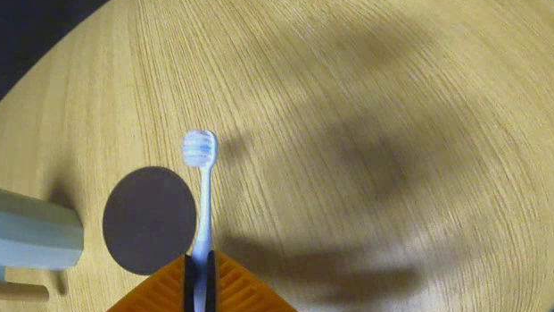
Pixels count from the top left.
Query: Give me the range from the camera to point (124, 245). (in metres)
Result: 0.20 m or so.
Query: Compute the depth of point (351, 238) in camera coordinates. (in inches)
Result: Maybe 6 in.
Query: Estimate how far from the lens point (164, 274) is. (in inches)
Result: Roughly 5 in from the viewpoint.
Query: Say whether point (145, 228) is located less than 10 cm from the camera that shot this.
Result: Nope.
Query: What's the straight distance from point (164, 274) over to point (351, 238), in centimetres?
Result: Around 11 cm.
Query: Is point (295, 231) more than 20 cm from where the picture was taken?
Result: Nope.
